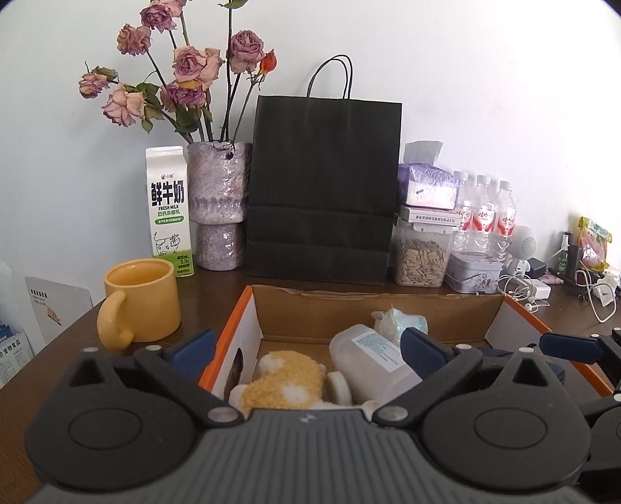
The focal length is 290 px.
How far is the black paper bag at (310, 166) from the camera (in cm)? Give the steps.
Real span ≈ 24.8 cm
Opposite edges: (251, 162), (397, 173)
Span in the image = √((397 - 251)² + (173 - 162)²) = 146 px
Distance = focal length · real span / span in the image = 290 · 24.8 / 146 = 49.3 cm
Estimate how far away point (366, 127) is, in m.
0.444
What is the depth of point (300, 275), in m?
0.523
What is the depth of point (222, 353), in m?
0.200
